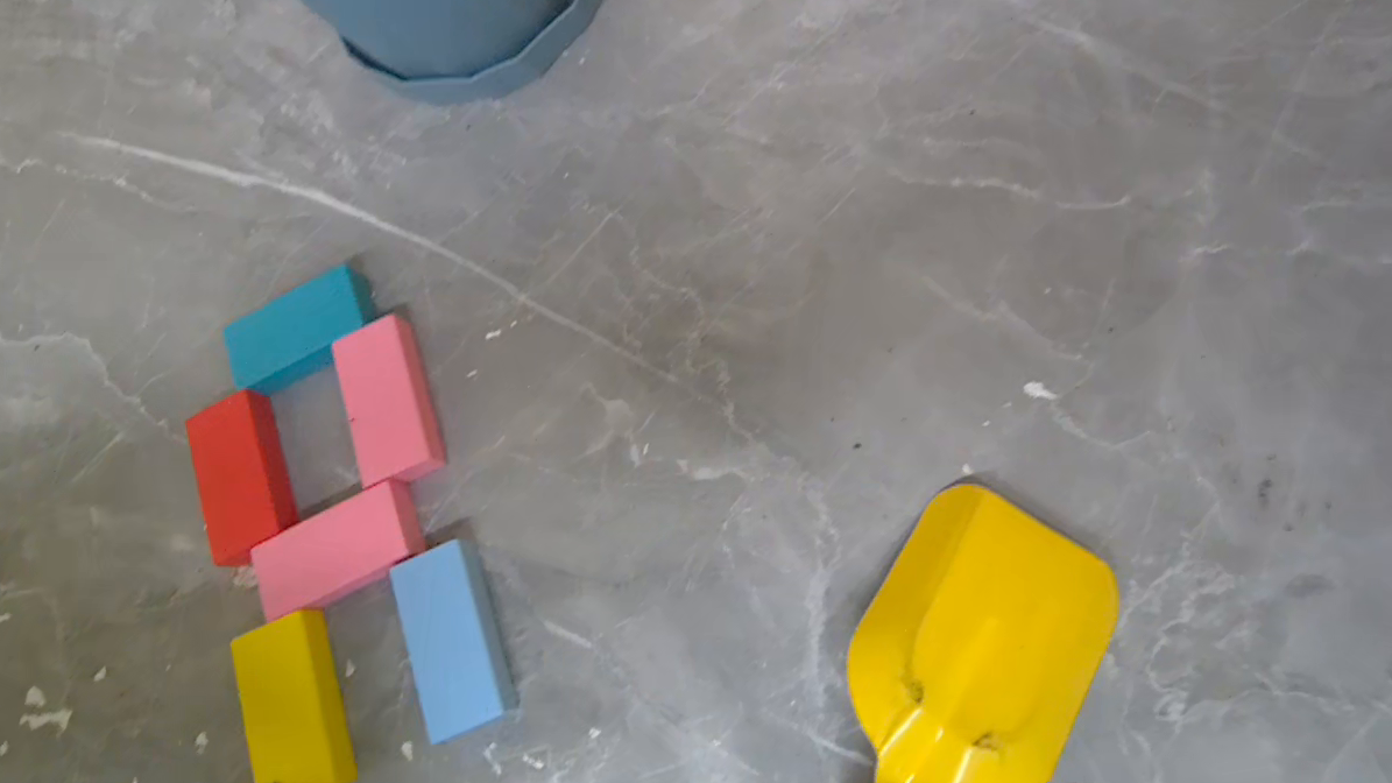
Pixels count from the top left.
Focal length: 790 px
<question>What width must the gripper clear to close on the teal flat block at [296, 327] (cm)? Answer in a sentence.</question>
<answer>The width across the teal flat block at [296, 327] works out to 3.4 centimetres.</answer>
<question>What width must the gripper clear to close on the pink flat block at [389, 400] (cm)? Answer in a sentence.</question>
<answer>The width across the pink flat block at [389, 400] works out to 3.5 centimetres.</answer>
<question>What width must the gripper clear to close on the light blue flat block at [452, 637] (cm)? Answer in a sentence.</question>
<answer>The width across the light blue flat block at [452, 637] works out to 3.4 centimetres.</answer>
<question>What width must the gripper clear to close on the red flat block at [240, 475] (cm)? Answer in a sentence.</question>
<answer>The width across the red flat block at [240, 475] works out to 3.4 centimetres.</answer>
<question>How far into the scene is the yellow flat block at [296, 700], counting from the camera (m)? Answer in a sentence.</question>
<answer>The yellow flat block at [296, 700] sits 0.287 metres from the camera.</answer>
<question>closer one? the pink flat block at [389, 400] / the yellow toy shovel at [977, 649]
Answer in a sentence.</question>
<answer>Of the pink flat block at [389, 400] and the yellow toy shovel at [977, 649], the lower depth value goes to the yellow toy shovel.</answer>
